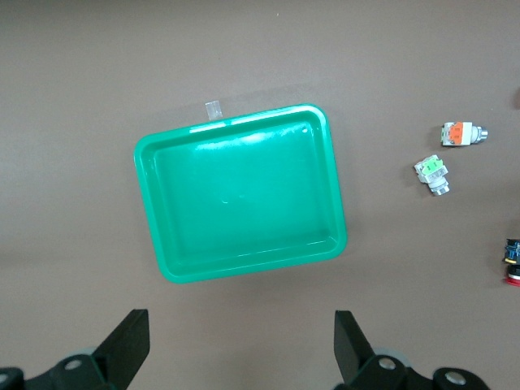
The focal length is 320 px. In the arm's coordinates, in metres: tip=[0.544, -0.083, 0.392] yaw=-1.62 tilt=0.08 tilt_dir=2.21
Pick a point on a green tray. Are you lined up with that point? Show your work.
Green tray: pixel (240, 190)
Spot straight below the gripper: (270, 202)
Offset right in the picture ≈ -0.052 m
Offset up in the picture ≈ 0.022 m
Picture right, in the arm's axes = (cos(yaw), sin(yaw)) = (cos(-1.62), sin(-1.62)) = (-0.049, -0.999)
Picture up, in the arm's axes = (-sin(yaw), cos(yaw)) = (0.999, -0.049)
Move = offset right · picture right + offset up · picture up = -0.052 · (-0.049, -0.999) + 0.022 · (0.999, -0.049) = (0.025, 0.051) m
New position = tip + move = (0.544, -0.083) + (0.025, 0.051) = (0.569, -0.032) m
Distance to move = √(0.025² + 0.051²) = 0.057 m
Lined up (within 0.02 m)? 0.057 ≥ 0.02, so no
